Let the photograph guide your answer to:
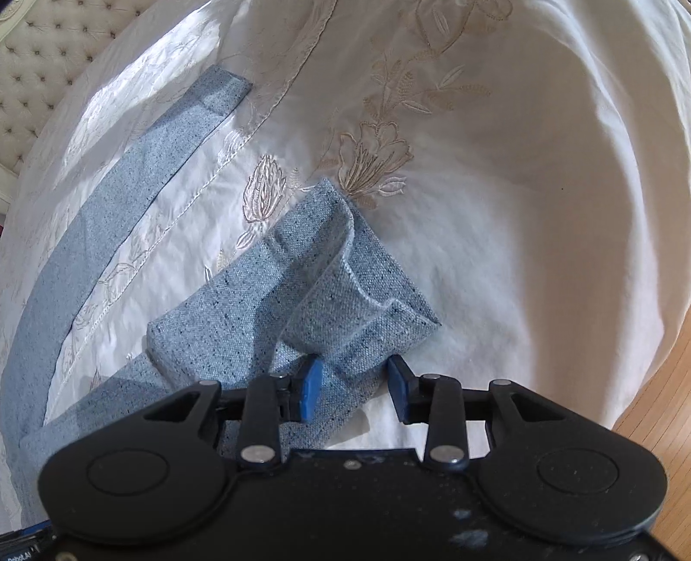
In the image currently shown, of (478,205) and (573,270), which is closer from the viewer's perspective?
(573,270)

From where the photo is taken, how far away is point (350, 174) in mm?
189

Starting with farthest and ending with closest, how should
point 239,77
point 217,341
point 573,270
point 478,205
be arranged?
point 239,77 → point 217,341 → point 478,205 → point 573,270

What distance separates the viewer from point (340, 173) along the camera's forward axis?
0.194 meters

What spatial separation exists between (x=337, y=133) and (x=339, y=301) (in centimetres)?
12.7

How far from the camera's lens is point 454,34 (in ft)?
0.412

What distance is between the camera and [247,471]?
0.169 feet

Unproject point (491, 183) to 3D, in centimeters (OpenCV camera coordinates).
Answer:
(6.7, -5.0, 14.3)

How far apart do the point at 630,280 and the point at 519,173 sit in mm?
74

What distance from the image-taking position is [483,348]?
0.468 feet

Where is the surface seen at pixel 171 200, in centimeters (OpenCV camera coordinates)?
(-17.7, -8.2, 26.6)

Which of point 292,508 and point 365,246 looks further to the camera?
point 365,246

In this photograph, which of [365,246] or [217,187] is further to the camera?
[217,187]

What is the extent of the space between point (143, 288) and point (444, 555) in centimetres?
28.6

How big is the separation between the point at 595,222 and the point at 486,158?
62 millimetres

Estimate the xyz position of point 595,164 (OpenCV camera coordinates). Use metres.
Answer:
(0.104, -0.053, 0.104)

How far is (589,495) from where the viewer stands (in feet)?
0.120

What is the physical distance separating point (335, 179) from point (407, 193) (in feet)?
0.181

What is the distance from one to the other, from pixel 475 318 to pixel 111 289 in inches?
12.84

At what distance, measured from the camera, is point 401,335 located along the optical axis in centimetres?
13.5

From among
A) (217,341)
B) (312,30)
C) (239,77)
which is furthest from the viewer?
(239,77)

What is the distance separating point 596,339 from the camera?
119mm

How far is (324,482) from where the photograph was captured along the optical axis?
50mm
